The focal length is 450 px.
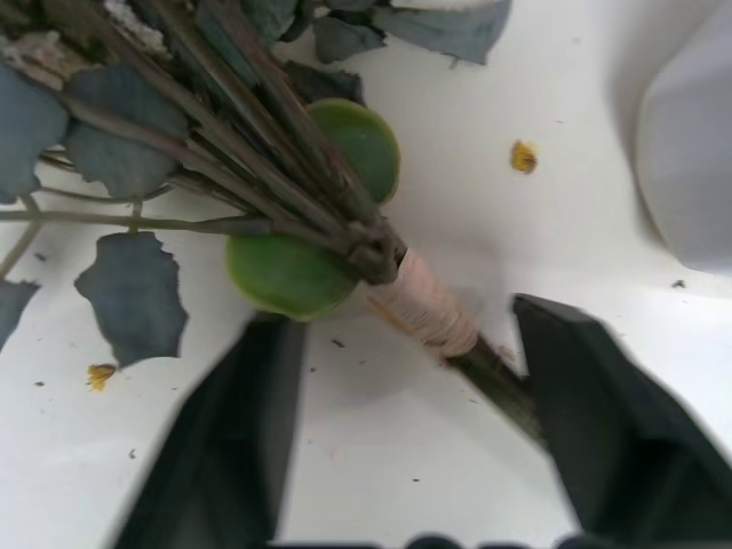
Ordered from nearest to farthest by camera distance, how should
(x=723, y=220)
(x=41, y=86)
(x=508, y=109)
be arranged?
(x=41, y=86), (x=723, y=220), (x=508, y=109)

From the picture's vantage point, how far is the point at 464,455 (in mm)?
124

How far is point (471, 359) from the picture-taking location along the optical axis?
10.4cm

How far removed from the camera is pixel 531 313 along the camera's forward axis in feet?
0.323

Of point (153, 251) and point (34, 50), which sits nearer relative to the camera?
point (34, 50)

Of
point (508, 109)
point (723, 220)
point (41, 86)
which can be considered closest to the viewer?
point (41, 86)

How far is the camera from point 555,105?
0.119 meters

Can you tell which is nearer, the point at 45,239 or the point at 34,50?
the point at 34,50

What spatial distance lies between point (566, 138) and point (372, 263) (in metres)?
0.069

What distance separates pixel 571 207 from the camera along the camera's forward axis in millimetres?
122

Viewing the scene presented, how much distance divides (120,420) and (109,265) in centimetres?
4.3

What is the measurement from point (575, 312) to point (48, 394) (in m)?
0.131

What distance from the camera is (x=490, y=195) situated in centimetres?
12.1

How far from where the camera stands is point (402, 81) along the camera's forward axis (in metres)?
0.118

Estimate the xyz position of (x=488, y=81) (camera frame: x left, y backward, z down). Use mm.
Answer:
(-33, -119, -52)

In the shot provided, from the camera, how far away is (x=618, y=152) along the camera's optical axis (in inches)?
4.75

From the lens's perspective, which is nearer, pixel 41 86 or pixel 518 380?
pixel 41 86

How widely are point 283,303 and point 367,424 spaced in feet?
0.144

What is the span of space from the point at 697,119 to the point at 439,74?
6.0 cm

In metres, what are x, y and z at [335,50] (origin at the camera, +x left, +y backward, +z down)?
(0.008, -0.113, -0.057)

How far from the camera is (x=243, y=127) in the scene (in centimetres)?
8.5

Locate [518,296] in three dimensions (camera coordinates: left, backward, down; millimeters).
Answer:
(-36, -108, 5)
